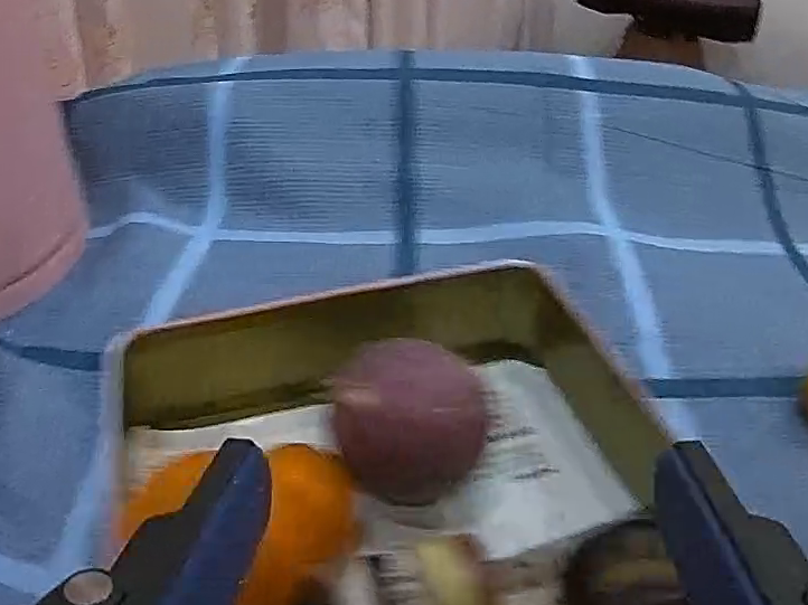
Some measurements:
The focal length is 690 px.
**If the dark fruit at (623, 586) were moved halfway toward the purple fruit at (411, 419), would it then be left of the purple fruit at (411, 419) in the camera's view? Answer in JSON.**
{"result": "no"}

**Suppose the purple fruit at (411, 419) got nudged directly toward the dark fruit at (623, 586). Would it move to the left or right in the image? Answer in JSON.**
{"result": "right"}

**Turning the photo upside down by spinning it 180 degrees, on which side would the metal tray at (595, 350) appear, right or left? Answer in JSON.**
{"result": "left"}

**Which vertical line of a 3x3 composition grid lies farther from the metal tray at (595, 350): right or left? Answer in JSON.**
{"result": "left"}

